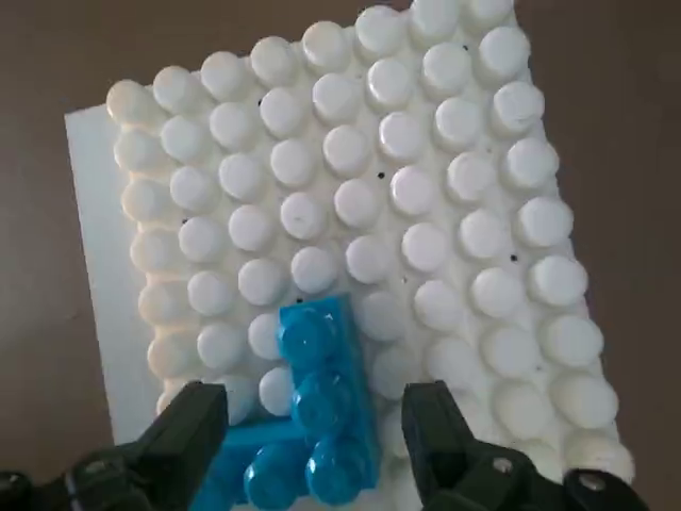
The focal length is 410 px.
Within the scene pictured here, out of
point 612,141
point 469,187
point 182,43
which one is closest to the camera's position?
point 469,187

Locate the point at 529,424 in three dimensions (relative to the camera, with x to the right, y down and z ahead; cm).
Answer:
(9.5, 8.5, 21.0)

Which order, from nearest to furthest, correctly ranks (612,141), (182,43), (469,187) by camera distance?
(469,187), (612,141), (182,43)

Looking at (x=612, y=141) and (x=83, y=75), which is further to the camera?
(x=83, y=75)

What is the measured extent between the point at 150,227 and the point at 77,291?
3.39 inches

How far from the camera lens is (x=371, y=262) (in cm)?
22.6

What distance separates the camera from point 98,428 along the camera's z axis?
278 mm

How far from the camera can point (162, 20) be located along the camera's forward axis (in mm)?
285

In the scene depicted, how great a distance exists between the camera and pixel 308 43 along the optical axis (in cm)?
23.4

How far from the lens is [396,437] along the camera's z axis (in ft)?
0.72

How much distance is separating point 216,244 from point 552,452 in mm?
214

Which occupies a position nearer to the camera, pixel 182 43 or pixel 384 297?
pixel 384 297

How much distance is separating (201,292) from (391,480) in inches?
5.83

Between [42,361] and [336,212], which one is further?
[42,361]

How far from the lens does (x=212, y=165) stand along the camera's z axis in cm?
24.7

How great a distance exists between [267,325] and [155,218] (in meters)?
0.10

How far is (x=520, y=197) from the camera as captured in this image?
22.0 cm

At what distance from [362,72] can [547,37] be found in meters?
0.12

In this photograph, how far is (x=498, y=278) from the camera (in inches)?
8.46

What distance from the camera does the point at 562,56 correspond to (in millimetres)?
250

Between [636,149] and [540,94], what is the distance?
3.07 inches

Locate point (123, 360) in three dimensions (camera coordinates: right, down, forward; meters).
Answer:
(-0.145, 0.066, 0.269)

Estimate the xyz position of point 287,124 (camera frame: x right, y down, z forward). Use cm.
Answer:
(-3.2, -7.8, 23.6)
